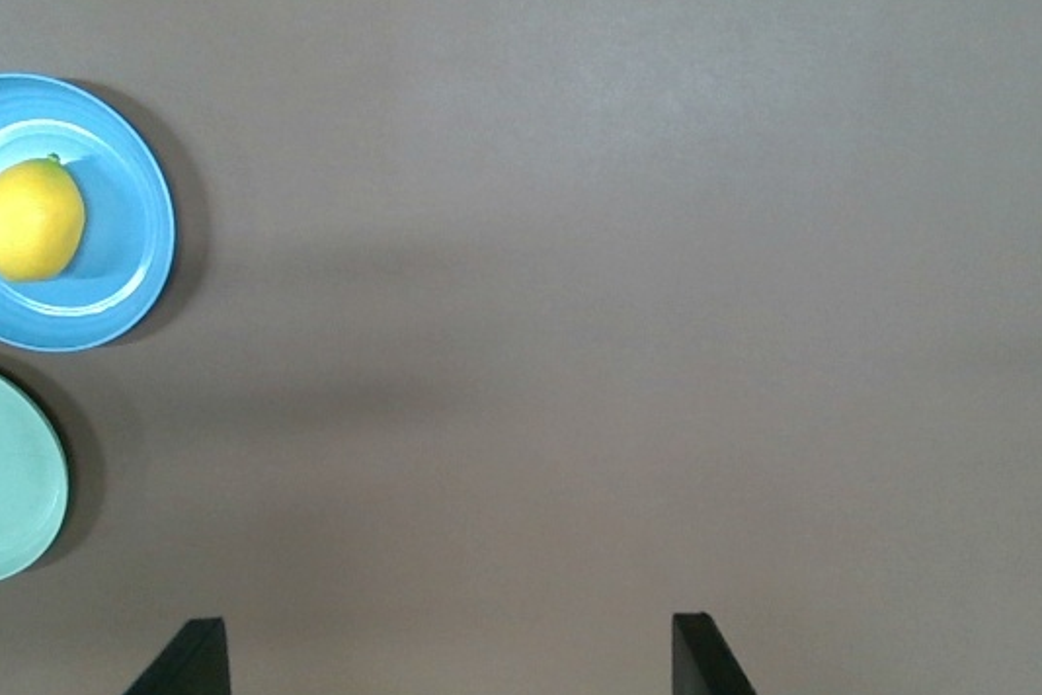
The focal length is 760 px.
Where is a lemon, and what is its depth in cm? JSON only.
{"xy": [32, 211], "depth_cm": 49.5}
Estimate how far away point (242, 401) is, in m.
0.595
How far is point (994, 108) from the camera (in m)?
0.536
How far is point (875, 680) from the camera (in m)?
0.642
